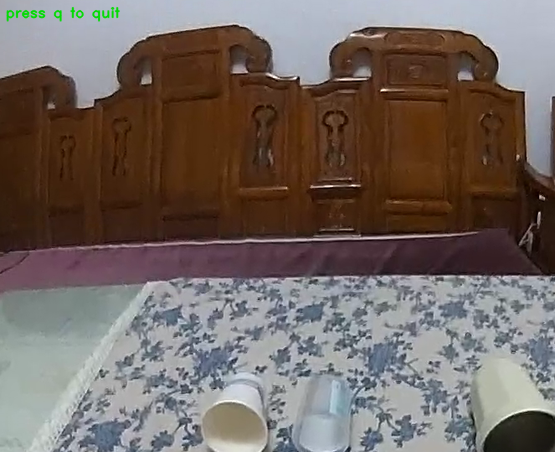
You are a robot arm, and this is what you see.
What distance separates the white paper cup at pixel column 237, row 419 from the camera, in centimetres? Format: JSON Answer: {"answer_cm": 49.5}
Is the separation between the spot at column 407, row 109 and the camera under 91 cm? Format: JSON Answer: {"answer": false}
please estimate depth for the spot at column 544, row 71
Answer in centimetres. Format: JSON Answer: {"answer_cm": 148.3}
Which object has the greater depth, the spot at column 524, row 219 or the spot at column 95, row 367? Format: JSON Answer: {"answer": "spot at column 524, row 219"}
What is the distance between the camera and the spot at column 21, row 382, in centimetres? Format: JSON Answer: {"answer_cm": 68.5}
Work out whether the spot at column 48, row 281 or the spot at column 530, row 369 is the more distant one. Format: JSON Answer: {"answer": "spot at column 48, row 281"}
